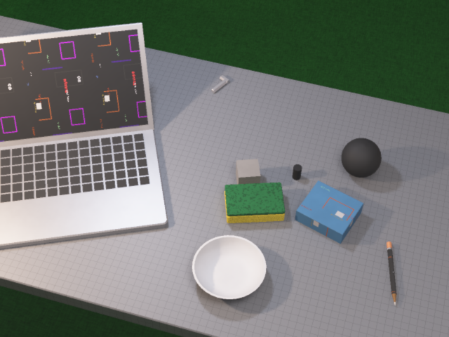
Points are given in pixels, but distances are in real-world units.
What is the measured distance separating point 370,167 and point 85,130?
1.604ft

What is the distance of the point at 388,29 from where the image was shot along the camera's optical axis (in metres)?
2.596

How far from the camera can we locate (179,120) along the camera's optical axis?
4.746 ft

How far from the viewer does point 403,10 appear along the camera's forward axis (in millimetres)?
2654

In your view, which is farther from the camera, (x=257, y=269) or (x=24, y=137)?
(x=24, y=137)

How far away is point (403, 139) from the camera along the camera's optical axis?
1426 mm

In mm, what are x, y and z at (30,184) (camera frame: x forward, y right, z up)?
(1338, -321, -26)

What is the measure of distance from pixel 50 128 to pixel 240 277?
1.403ft

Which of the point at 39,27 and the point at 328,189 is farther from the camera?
the point at 39,27

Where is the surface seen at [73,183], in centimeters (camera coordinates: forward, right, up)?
(134.0, -25.1, -2.5)

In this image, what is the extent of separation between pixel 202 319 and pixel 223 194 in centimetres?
23.4

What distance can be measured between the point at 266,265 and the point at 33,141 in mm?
461

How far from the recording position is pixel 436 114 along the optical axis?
146.3 cm

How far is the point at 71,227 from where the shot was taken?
1288mm

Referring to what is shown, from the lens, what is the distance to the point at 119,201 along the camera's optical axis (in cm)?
132.1

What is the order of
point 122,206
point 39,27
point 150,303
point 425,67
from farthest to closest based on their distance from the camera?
1. point 425,67
2. point 39,27
3. point 122,206
4. point 150,303

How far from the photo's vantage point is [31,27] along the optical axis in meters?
1.591

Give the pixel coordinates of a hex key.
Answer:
[221, 83]

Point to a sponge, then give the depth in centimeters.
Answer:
(254, 202), 130.4 centimeters
